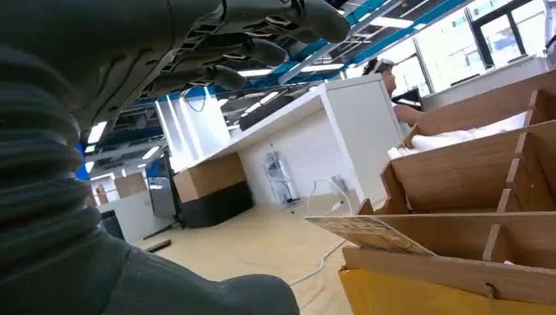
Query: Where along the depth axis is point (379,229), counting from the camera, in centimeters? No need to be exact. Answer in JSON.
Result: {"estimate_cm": 14}
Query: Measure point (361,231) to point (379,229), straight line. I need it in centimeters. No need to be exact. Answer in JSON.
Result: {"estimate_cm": 2}
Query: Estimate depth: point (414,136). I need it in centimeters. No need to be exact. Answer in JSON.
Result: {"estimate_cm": 27}
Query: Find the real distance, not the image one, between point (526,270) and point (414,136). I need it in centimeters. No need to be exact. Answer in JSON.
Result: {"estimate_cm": 17}
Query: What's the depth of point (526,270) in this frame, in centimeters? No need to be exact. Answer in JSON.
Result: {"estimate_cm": 11}
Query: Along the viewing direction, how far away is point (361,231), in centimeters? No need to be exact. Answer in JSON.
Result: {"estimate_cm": 16}
